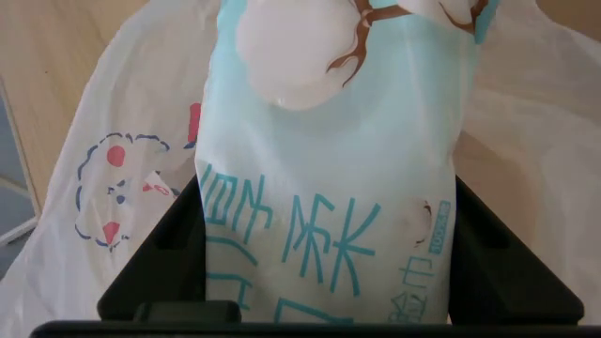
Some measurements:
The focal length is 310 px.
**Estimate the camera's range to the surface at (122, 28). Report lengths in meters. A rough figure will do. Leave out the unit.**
0.29

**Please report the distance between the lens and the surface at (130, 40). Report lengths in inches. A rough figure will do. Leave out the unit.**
11

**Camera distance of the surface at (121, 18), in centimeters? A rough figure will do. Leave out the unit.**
33

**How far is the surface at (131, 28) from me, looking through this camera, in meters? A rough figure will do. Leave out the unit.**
0.29

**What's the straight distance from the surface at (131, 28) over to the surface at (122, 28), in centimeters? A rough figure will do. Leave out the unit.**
1

